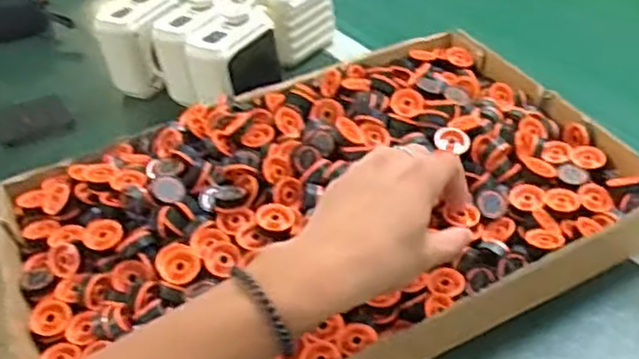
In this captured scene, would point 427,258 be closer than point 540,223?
Yes

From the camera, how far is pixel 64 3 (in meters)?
1.397

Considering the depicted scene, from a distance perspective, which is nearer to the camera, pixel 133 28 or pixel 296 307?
pixel 296 307

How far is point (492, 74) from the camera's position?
0.692 metres

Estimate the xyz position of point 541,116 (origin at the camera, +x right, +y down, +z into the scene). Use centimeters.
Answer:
(19.8, -5.6, 61.4)

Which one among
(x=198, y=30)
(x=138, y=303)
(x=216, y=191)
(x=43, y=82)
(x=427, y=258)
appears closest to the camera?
(x=427, y=258)

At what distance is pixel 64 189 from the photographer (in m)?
0.605

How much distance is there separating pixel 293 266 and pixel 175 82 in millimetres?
452

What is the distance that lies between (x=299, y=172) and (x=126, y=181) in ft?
0.470

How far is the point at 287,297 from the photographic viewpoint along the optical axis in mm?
367

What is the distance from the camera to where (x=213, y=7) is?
0.757 m

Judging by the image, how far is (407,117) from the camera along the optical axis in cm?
59.7

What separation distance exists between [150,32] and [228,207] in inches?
11.64

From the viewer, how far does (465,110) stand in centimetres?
61.1

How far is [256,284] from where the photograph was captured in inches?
14.62

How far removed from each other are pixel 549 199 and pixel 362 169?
180mm

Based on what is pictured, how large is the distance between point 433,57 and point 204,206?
304 millimetres

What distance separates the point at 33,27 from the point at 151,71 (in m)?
0.367

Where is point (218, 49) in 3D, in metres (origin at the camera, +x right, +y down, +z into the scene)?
(-0.096, -0.125, 0.703)

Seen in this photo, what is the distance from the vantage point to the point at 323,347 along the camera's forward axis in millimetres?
447

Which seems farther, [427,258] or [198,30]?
[198,30]

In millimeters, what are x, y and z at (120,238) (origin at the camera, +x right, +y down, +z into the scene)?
(-146, 45, 536)

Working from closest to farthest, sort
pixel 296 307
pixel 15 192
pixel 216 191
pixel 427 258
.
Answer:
1. pixel 296 307
2. pixel 427 258
3. pixel 216 191
4. pixel 15 192
